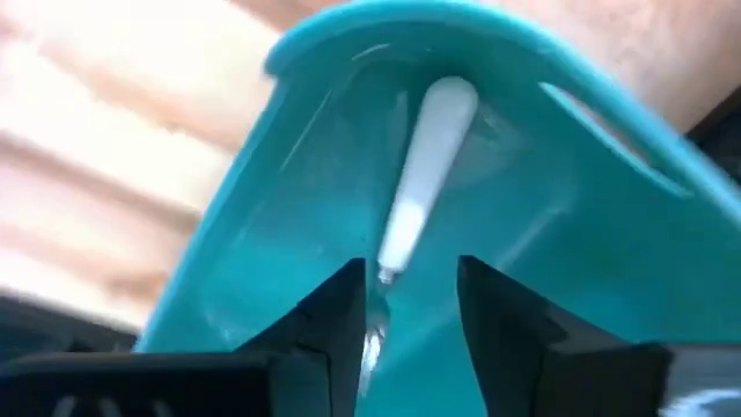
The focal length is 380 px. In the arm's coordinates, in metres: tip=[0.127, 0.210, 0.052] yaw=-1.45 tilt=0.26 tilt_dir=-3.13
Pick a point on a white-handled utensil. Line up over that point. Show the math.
White-handled utensil: pixel (422, 162)
Where the gripper would land: (407, 178)
Gap right in the image ≈ 0.006 m
Gap up in the image ≈ 0.006 m
Image right, in the arm's axes = (cos(yaw), sin(yaw)) = (cos(-1.45), sin(-1.45)) = (0.121, -0.993)
Image up, in the arm's axes = (-sin(yaw), cos(yaw)) = (0.993, 0.121)
Move = gap right × image right + gap up × image up = 0.006 × (0.121, -0.993) + 0.006 × (0.993, 0.121) = (0.007, -0.005) m
New position = tip + move = (0.127, 0.210) + (0.007, -0.005) = (0.134, 0.205) m
Length of the move = √(0.007² + (-0.005)²) = 0.009 m
Lined up already (within 0.02 m)? 0.009 < 0.02, so yes
